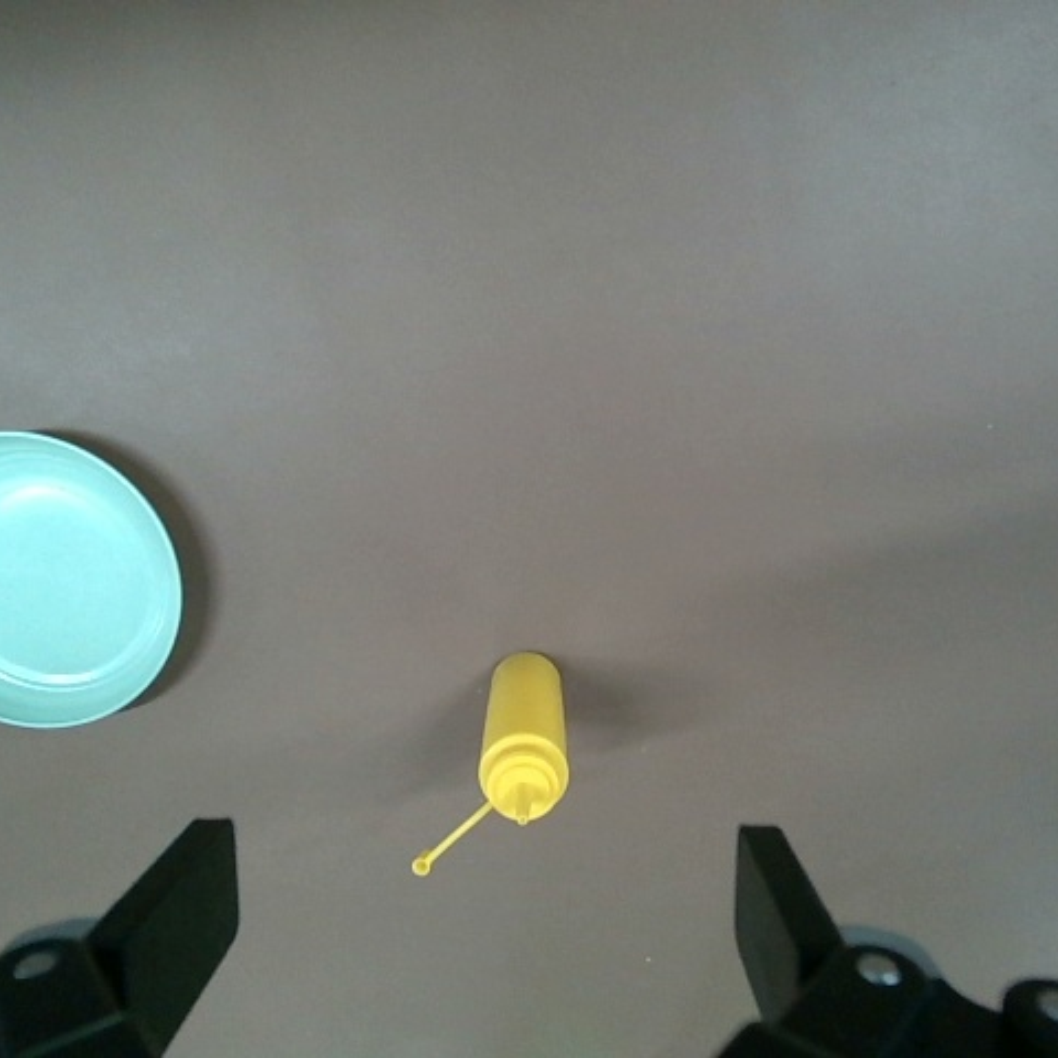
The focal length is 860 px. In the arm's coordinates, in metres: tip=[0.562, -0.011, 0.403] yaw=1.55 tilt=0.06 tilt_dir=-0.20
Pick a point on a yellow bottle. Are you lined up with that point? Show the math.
Yellow bottle: pixel (523, 772)
Going straight down, the gripper lands at: (533, 516)
Gap right in the image ≈ -0.005 m
Gap up in the image ≈ -0.111 m
Image right, in the arm's axes = (cos(yaw), sin(yaw)) = (cos(1.55), sin(1.55)) = (0.021, 1.000)
Image up, in the arm's axes = (-sin(yaw), cos(yaw)) = (-1.000, 0.021)
Move = gap right * image right + gap up * image up = -0.005 * (0.021, 1.000) + (-0.111) * (-1.000, 0.021) = (0.111, -0.007) m
New position = tip + move = (0.562, -0.011) + (0.111, -0.007) = (0.673, -0.018) m
Length of the move = sqrt(0.111^2 + (-0.007)^2) = 0.111 m
Lined up (within 0.02 m)? 0.111 >= 0.02, so no
